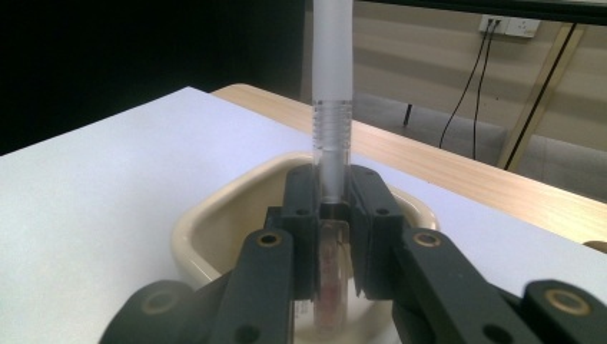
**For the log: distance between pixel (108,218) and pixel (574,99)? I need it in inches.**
56.0 inches.

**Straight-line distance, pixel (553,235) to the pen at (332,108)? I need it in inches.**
10.1 inches.

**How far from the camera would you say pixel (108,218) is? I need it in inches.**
10.5 inches.

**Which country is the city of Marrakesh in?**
Marrakesh is in Morocco.

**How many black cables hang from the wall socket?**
Two cables

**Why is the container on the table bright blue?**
The container on the table is not blue; it is cream or beige.

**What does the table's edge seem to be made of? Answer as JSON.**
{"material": "wood"}

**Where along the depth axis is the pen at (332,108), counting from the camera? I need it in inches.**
3.6 inches.

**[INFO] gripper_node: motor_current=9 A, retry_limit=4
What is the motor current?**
9 A

